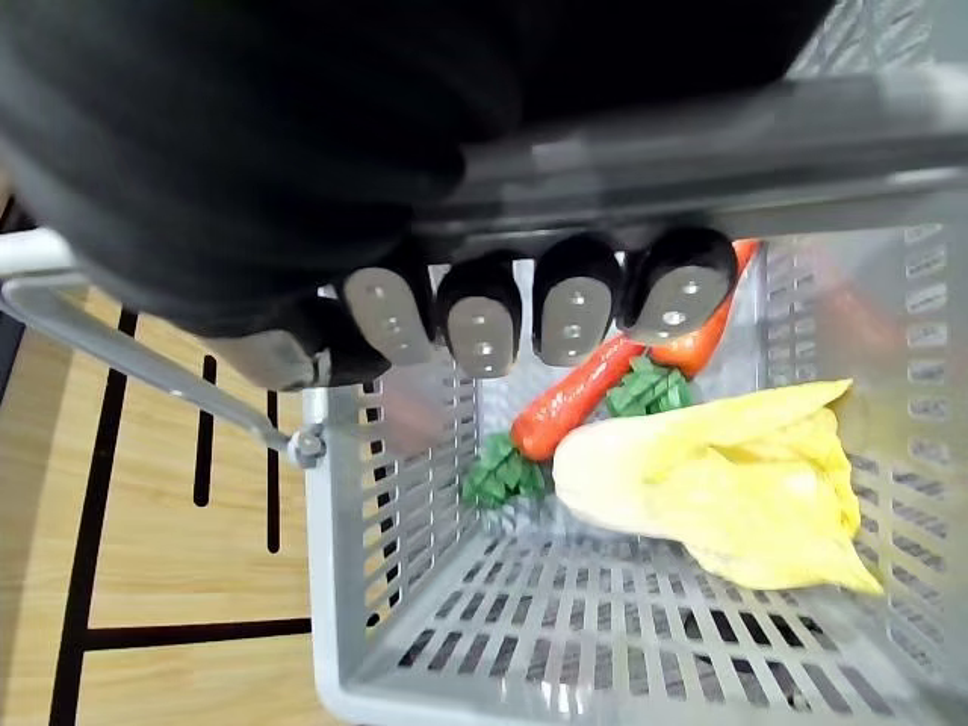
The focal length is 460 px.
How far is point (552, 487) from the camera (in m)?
0.328
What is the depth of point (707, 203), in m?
0.065
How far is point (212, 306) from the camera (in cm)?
6.6
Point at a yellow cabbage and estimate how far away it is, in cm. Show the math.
Position in the image: (725, 483)
Opposite edges: (699, 406), (723, 578)
Apparent span = √((723 - 699)² + (578 - 406)²) = 174 px
Actual span ≈ 9.9 cm
Distance from the camera = focal length · actual span / apparent span = 460 · 9.9 / 174 = 26.2 cm
